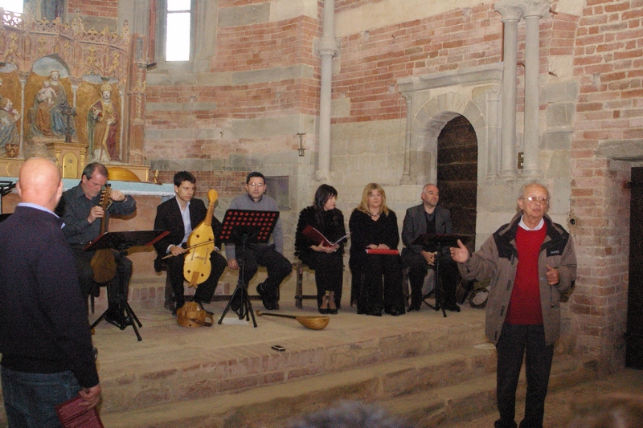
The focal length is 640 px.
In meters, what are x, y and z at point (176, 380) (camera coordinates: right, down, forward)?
(-1.06, 1.21, 4.68)

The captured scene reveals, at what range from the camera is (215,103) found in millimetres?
11281

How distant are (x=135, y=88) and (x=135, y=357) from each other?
6.01 meters

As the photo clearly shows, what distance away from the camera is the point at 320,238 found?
6809 mm

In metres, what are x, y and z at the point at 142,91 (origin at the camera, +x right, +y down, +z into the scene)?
(-2.78, -1.90, 9.96)

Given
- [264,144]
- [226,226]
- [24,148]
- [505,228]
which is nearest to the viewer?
[505,228]

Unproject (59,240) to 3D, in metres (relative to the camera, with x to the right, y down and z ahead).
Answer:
(-1.08, 0.11, 2.63)

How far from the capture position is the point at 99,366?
4598mm

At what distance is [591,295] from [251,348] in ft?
14.3

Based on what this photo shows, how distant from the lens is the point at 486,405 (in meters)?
5.90

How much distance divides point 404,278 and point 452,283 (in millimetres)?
566

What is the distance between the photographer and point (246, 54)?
36.4 ft

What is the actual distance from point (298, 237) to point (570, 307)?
3388mm

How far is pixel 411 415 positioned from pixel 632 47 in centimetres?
488

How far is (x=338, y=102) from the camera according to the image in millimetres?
10469

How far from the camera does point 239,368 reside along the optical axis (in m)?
5.00

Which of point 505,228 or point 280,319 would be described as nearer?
point 505,228

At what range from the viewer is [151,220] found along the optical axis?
8172 millimetres

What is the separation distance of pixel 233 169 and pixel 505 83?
497 cm

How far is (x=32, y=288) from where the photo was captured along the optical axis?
8.47 feet

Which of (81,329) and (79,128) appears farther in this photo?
(79,128)

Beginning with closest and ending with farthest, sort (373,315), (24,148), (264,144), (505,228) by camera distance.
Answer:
(505,228) → (373,315) → (24,148) → (264,144)

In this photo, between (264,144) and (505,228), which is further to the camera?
(264,144)
